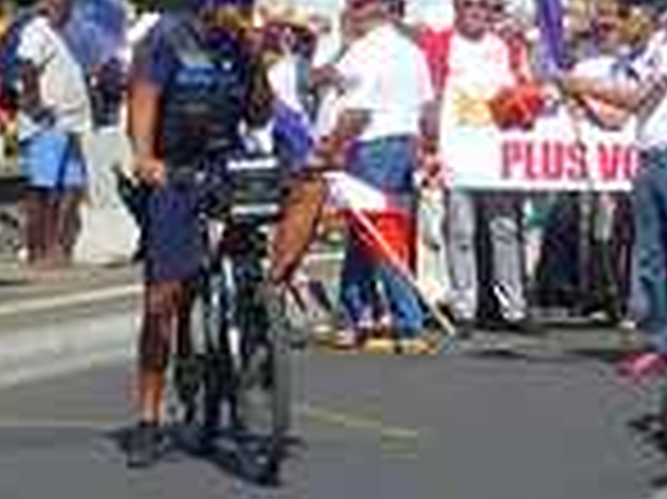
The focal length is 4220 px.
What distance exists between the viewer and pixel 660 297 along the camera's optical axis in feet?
52.2

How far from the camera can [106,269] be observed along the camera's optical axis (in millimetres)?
20639

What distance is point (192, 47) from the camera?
1184 centimetres

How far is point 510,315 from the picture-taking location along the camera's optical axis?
58.4 ft

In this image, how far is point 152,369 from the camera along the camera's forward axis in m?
12.2

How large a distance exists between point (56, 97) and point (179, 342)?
27.3 feet

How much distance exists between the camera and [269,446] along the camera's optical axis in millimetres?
11762

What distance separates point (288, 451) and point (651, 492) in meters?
1.52

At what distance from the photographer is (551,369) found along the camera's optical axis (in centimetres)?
1554

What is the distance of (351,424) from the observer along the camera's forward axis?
44.4 feet

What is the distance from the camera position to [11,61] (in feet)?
75.8

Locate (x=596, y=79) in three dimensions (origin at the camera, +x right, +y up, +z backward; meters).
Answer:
(1.04, 0.67, -16.67)

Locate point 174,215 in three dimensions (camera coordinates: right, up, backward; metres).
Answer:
(-0.44, 0.10, -11.80)

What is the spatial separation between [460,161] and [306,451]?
15.4 feet

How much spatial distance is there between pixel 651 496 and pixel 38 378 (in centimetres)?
466

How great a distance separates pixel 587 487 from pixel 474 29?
6035 millimetres

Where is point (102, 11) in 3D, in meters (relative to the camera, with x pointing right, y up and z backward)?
(-1.13, 1.17, -20.83)
